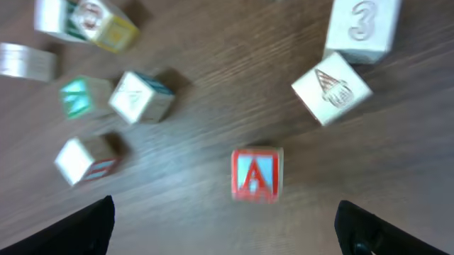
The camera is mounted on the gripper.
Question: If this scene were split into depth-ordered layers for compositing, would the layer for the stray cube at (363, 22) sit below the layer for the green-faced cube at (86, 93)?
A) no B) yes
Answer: A)

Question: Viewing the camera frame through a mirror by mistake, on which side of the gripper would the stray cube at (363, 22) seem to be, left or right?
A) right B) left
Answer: B)

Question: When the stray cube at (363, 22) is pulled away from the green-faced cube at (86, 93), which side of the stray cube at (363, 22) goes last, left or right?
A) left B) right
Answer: A)

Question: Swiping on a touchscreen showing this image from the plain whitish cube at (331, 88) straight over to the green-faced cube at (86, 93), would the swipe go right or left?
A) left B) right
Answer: A)

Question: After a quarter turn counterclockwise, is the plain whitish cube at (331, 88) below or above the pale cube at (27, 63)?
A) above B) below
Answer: A)

